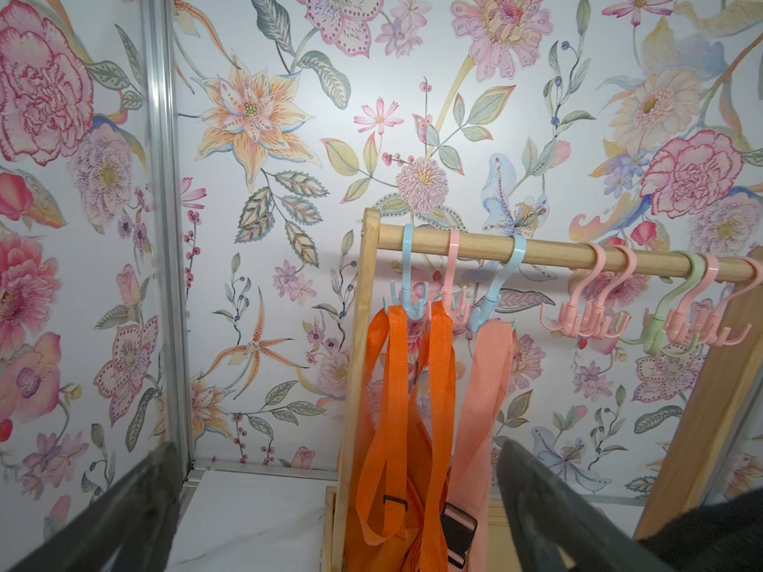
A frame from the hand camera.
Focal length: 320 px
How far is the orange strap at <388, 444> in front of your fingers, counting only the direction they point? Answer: ~20.3 cm.
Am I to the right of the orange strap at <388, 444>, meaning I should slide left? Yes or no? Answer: No.
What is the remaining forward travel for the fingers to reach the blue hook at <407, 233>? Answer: ~28.5 cm.
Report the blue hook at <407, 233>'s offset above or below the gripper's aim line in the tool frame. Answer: Down 3.3 cm.
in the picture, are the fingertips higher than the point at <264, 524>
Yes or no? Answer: Yes.
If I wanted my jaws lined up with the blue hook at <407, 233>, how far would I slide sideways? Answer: Right 7.6 cm.
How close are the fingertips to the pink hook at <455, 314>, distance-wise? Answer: ~32.8 cm.
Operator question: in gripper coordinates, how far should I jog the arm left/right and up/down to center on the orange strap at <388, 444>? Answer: Right 5.8 cm and down 25.7 cm.
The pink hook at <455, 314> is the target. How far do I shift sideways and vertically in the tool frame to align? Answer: Right 14.0 cm and down 12.5 cm.
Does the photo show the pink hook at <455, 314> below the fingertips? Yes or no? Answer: No.
